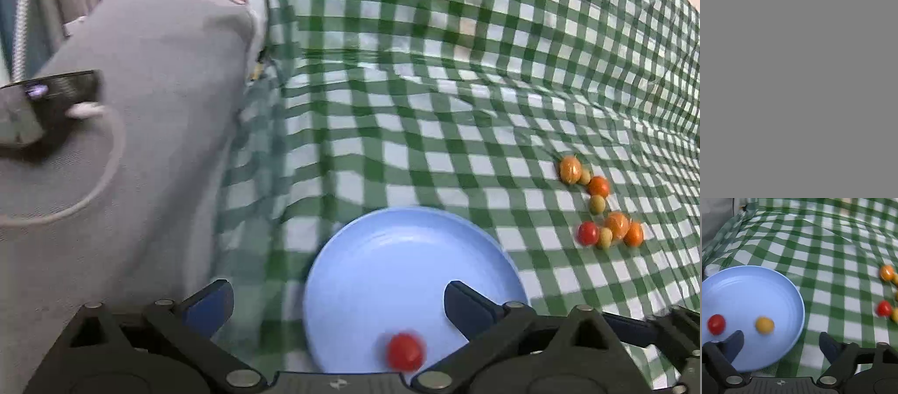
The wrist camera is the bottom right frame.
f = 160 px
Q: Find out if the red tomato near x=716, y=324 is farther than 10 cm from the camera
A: yep
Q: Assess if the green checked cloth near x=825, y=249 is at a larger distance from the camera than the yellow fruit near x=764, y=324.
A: yep
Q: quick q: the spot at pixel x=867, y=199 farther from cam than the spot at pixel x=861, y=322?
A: yep
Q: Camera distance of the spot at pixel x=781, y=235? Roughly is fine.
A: 41 cm
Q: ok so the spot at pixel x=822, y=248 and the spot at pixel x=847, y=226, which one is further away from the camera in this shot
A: the spot at pixel x=847, y=226
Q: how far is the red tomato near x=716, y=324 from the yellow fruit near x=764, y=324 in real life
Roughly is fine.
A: 7 cm
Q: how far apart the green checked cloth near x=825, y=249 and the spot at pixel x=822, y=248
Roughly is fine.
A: 1 cm
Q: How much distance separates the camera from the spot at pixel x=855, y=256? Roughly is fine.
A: 39 cm
